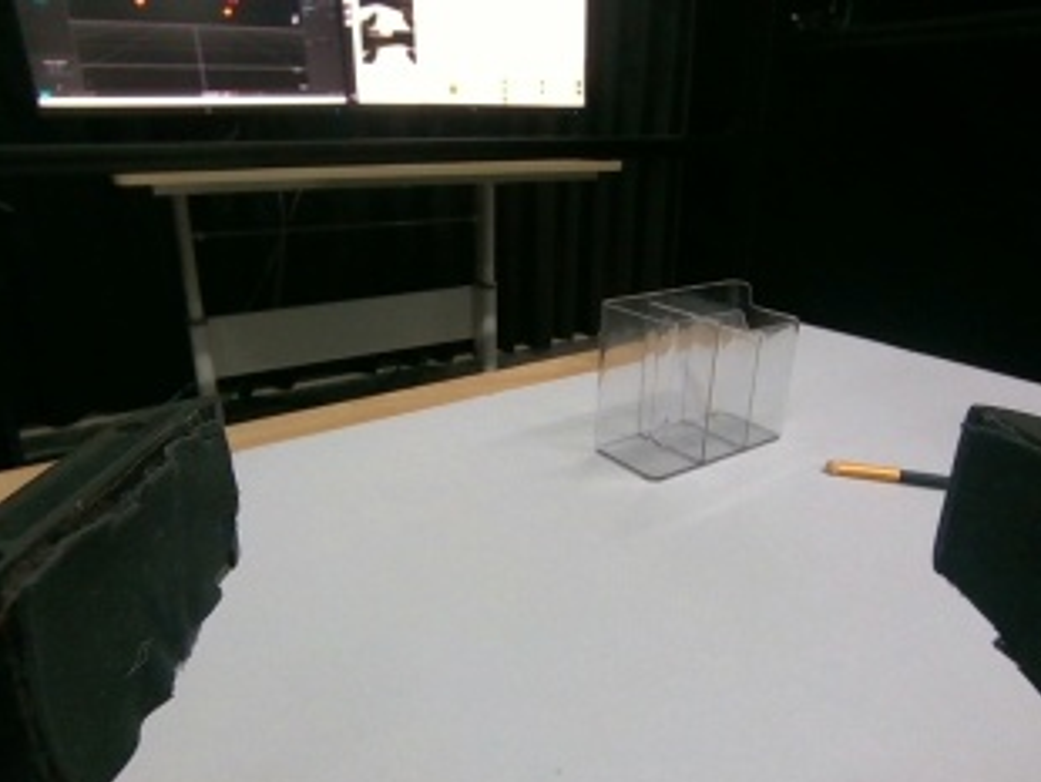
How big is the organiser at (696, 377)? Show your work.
Physical span ≈ 12.7 cm
Edges: (696, 286), (696, 468)
Apparent span = 468 - 286 = 182 px
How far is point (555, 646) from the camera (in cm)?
30.8
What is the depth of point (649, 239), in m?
2.836
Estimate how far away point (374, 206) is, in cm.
207.4
